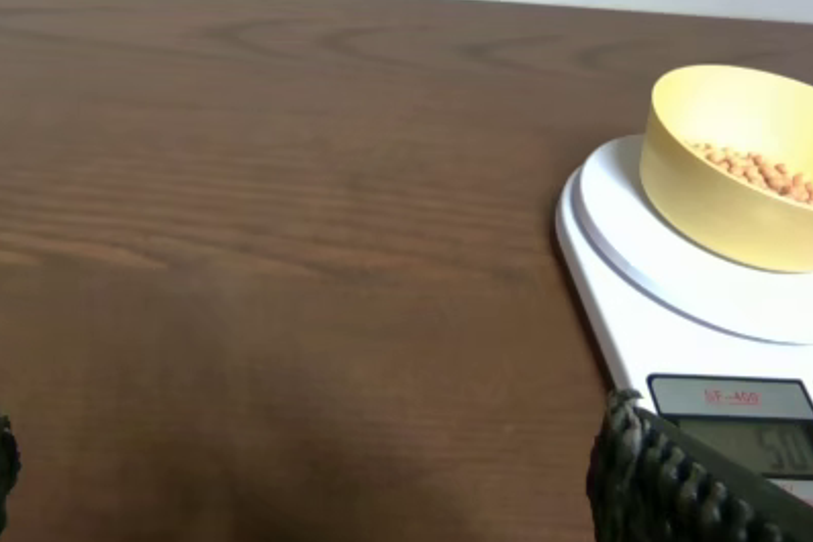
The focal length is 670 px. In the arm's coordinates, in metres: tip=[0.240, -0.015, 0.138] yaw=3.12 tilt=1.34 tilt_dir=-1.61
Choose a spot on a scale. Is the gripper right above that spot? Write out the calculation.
Scale: at (787, 363)
Going straight down, the gripper lands: below the picture
Error right in the picture ≈ 0.212 m
Error up in the picture ≈ 0.121 m
Picture right, in the arm's axes = (cos(yaw), sin(yaw)) = (cos(3.12), sin(3.12)) = (-1.000, 0.022)
Picture up, in the arm's axes = (-sin(yaw), cos(yaw)) = (-0.022, -1.000)
Move = error right × picture right + error up × picture up = 0.212 × (-1.000, 0.022) + 0.121 × (-0.022, -1.000) = (-0.215, -0.116) m
New position = tip + move = (0.240, -0.015) + (-0.215, -0.116) = (0.025, -0.131) m
Length of the move = √((-0.215)² + (-0.116)²) = 0.244 m
Lined up (within 0.02 m)? 0.244 ≥ 0.02, so no
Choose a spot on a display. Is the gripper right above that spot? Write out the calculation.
Display: at (769, 444)
Going straight down, the gripper lands: below the picture
Error right in the picture ≈ 0.187 m
Error up in the picture ≈ 0.085 m
Picture right, in the arm's axes = (cos(yaw), sin(yaw)) = (cos(3.12), sin(3.12)) = (-1.000, 0.022)
Picture up, in the arm's axes = (-sin(yaw), cos(yaw)) = (-0.022, -1.000)
Move = error right × picture right + error up × picture up = 0.187 × (-1.000, 0.022) + 0.085 × (-0.022, -1.000) = (-0.189, -0.081) m
New position = tip + move = (0.240, -0.015) + (-0.189, -0.081) = (0.051, -0.096) m
Length of the move = √((-0.189)² + (-0.081)²) = 0.206 m
Lined up (within 0.02 m)? 0.206 ≥ 0.02, so no
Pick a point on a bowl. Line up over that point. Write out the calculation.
Bowl: at (746, 109)
Going straight down, the gripper lands: below the picture
Error right in the picture ≈ 0.237 m
Error up in the picture ≈ 0.248 m
Picture right, in the arm's axes = (cos(yaw), sin(yaw)) = (cos(3.12), sin(3.12)) = (-1.000, 0.022)
Picture up, in the arm's axes = (-sin(yaw), cos(yaw)) = (-0.022, -1.000)
Move = error right × picture right + error up × picture up = 0.237 × (-1.000, 0.022) + 0.248 × (-0.022, -1.000) = (-0.242, -0.243) m
New position = tip + move = (0.240, -0.015) + (-0.242, -0.243) = (-0.002, -0.258) m
Length of the move = √((-0.242)² + (-0.243)²) = 0.343 m
Already lined up (within 0.02 m)? 0.343 ≥ 0.02, so no
